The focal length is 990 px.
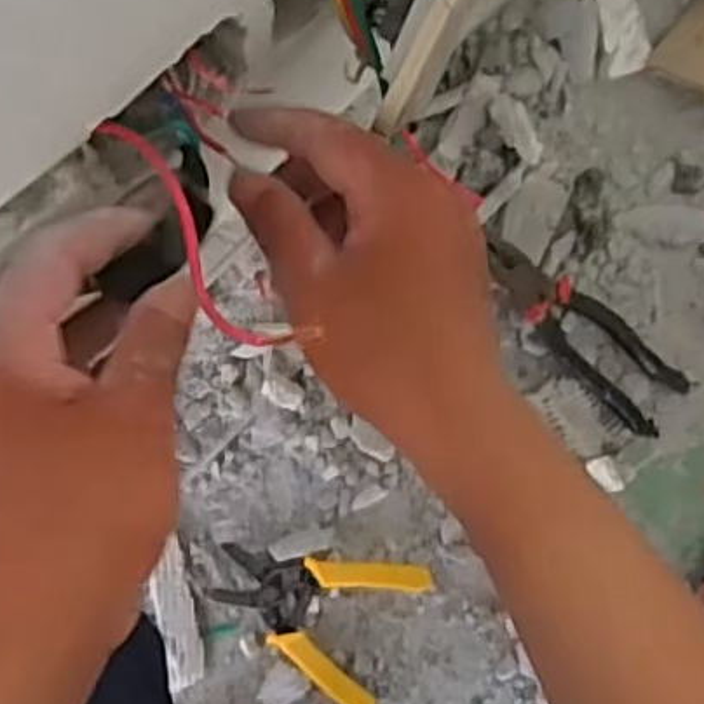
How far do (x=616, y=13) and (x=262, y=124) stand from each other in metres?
0.46

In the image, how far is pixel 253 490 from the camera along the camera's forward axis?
69.9cm

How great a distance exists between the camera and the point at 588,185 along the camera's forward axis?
714mm

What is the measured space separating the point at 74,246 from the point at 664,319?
52.1 cm

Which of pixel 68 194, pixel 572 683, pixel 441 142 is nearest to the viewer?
pixel 572 683

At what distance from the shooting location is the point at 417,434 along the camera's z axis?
0.33 m

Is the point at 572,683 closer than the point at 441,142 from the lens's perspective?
Yes

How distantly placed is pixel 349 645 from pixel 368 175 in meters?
0.45

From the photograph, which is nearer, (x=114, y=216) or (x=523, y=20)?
(x=114, y=216)

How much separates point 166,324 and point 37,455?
0.06 m

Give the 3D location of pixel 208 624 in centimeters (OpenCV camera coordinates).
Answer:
(-10.0, 19.1, 69.1)

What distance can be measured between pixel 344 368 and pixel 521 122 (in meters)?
0.41

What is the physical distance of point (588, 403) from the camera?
2.324 ft

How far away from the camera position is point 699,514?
714 mm

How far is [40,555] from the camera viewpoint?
28.8 cm

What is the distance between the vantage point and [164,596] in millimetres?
685

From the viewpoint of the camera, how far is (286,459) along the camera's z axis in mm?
703

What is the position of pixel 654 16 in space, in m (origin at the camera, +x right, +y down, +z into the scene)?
(0.227, -0.252, 0.737)

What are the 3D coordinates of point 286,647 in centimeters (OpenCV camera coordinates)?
(-4.6, 20.8, 69.2)

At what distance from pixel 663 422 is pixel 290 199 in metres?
0.46

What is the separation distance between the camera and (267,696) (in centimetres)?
69.0

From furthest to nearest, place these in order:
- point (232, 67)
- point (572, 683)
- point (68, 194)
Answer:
point (232, 67), point (68, 194), point (572, 683)

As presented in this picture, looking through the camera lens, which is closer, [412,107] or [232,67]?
[412,107]
